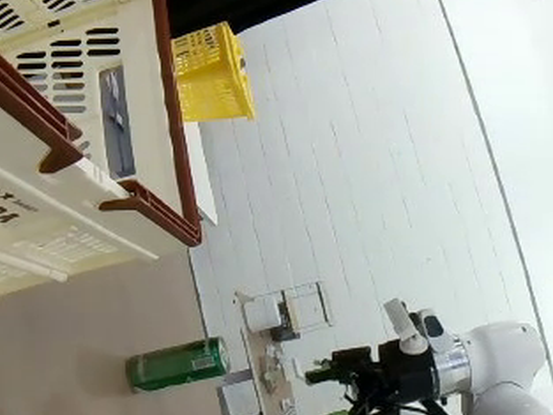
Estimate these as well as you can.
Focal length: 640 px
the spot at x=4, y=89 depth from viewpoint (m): 0.217
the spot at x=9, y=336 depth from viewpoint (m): 0.543
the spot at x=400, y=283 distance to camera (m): 4.181
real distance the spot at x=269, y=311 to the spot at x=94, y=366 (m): 2.176
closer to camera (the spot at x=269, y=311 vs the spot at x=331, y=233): spot at x=269, y=311
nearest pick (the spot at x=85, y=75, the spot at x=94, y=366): spot at x=85, y=75
